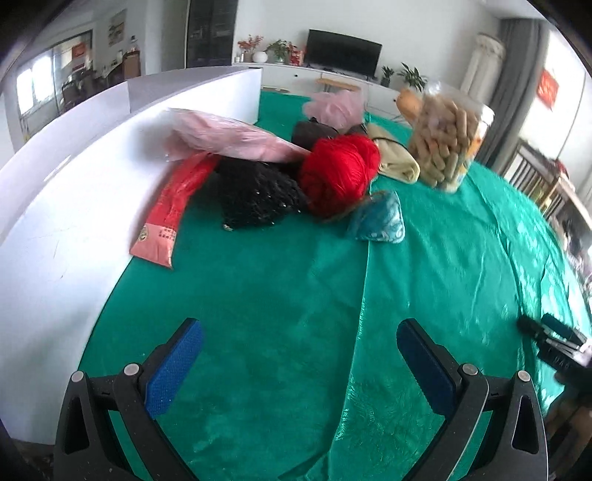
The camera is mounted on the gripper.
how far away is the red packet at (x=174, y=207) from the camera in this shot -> 5.8 inches
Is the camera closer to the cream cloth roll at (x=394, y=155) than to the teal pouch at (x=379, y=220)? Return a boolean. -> False
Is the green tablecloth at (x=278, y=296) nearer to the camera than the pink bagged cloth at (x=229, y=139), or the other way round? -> The pink bagged cloth
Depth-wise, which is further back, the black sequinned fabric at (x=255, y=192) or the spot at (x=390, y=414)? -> The black sequinned fabric at (x=255, y=192)
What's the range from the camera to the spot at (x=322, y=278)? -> 6.3 inches
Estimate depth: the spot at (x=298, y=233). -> 7.2 inches
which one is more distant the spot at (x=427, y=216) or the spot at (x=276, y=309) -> The spot at (x=427, y=216)
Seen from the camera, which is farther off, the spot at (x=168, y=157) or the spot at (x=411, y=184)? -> The spot at (x=411, y=184)
